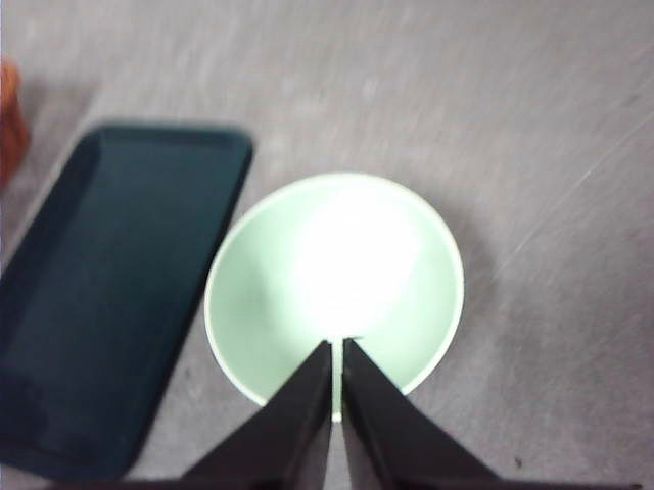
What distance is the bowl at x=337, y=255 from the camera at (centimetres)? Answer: Maybe 31 cm.
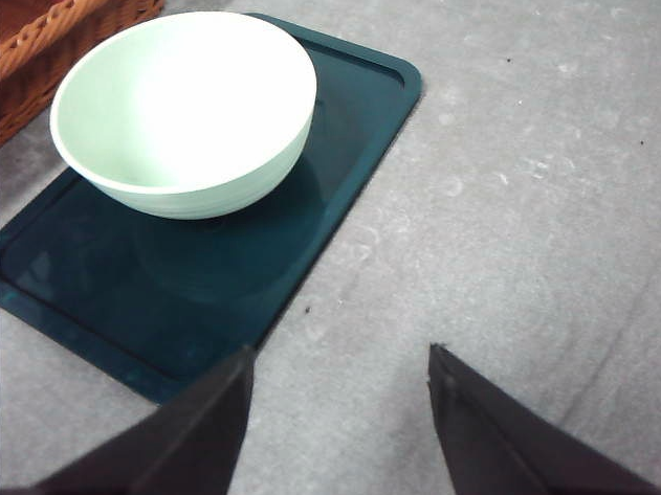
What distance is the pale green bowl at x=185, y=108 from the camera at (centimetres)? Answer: Maybe 29 cm.
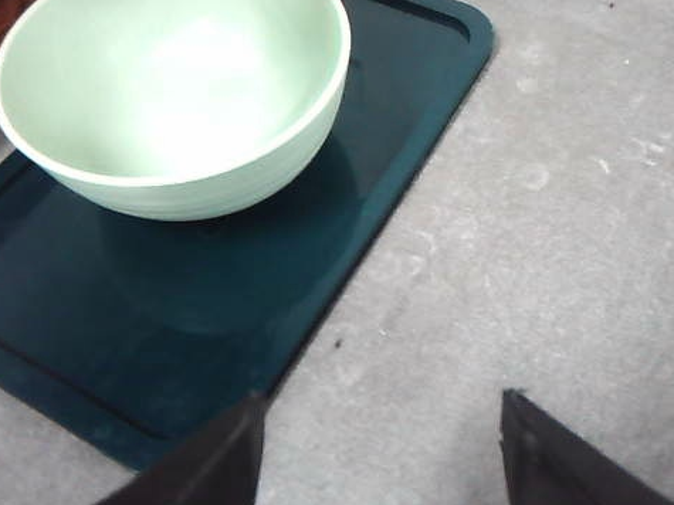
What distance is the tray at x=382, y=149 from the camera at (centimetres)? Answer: Maybe 29 cm.
